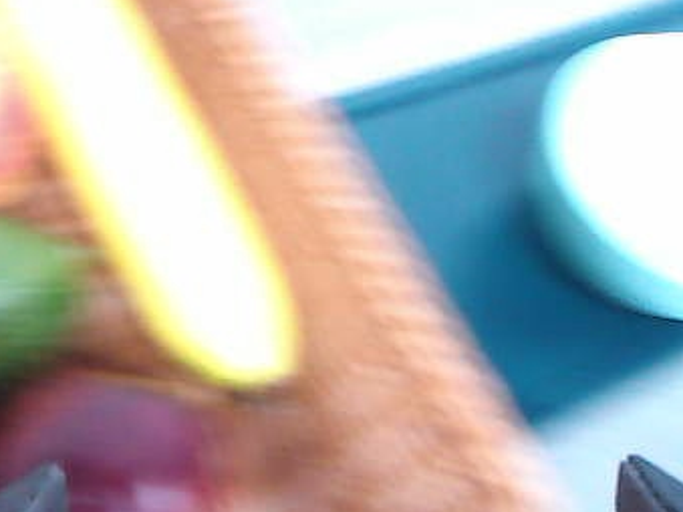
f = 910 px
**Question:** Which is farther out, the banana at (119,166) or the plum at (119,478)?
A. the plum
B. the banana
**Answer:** B. the banana

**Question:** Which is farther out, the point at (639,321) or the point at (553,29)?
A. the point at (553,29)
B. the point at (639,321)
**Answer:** A. the point at (553,29)

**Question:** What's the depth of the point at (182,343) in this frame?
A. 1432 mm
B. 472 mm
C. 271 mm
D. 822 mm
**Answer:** C. 271 mm

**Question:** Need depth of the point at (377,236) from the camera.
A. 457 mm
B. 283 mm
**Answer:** B. 283 mm

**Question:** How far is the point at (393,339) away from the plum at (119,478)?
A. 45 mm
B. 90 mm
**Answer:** B. 90 mm

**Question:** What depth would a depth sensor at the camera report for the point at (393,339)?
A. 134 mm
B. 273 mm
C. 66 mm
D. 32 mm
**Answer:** B. 273 mm

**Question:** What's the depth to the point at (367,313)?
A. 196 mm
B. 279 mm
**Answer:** B. 279 mm

